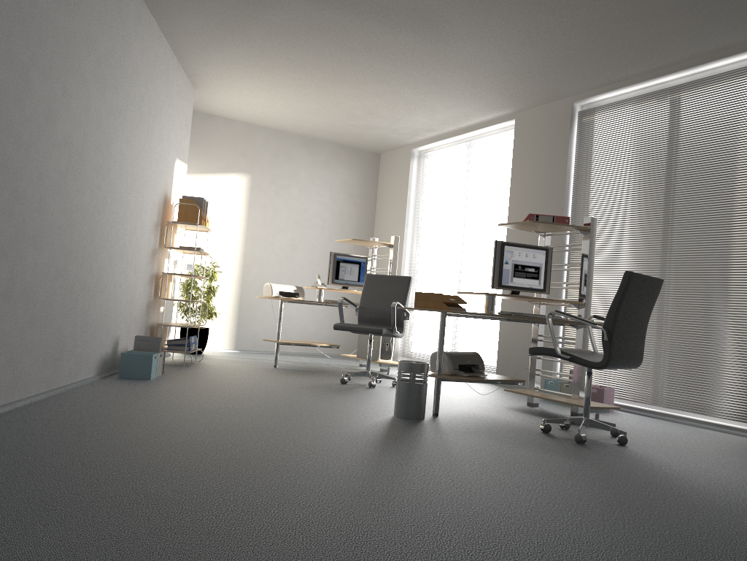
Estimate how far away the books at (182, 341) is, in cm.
650.5
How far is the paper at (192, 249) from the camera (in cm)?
665.6
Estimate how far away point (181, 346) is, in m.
6.467
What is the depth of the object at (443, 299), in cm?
468.1
